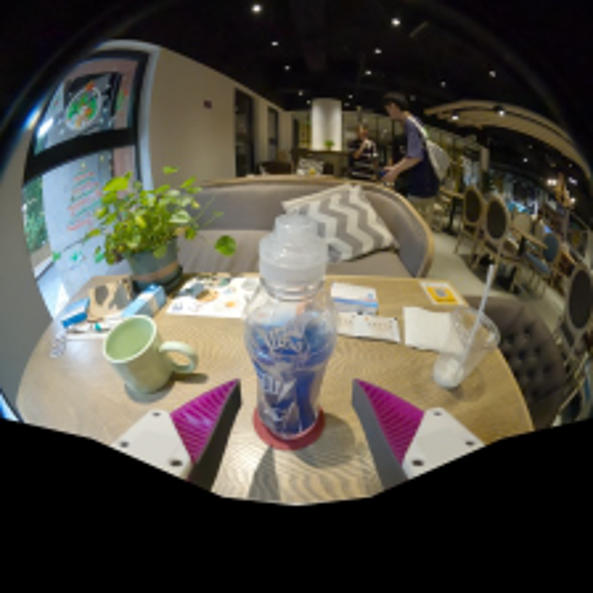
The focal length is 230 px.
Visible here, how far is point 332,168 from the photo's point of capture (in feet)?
11.87

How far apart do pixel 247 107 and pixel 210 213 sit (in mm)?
3371

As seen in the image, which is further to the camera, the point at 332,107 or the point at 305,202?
the point at 332,107

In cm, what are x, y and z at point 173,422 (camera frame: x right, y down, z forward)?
(-6.0, 6.1, 8.6)

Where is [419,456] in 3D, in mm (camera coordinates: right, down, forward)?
(46, 61, 62)

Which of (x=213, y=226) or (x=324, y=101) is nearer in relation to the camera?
(x=213, y=226)

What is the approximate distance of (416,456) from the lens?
6.2 cm

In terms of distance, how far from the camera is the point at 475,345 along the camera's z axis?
224mm

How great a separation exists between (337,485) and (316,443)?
6.4 centimetres

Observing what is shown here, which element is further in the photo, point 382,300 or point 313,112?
point 313,112

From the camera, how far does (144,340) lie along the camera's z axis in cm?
31.6

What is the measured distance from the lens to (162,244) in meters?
0.43

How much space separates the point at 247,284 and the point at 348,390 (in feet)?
1.09

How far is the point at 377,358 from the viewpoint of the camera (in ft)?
1.15

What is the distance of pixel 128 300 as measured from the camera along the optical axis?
43.9 centimetres

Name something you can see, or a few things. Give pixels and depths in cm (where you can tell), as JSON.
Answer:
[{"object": "mug", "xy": [141, 353], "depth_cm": 24.1}, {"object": "glass", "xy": [461, 345]}, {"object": "potted plant", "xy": [146, 223], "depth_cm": 38.5}, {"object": "person", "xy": [409, 144]}]

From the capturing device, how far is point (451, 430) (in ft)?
0.23

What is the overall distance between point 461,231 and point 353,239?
8.015ft
